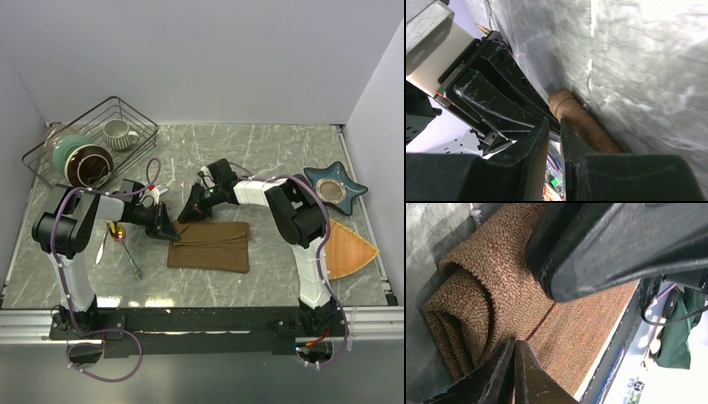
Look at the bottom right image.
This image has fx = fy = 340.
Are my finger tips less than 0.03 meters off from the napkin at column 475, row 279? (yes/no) No
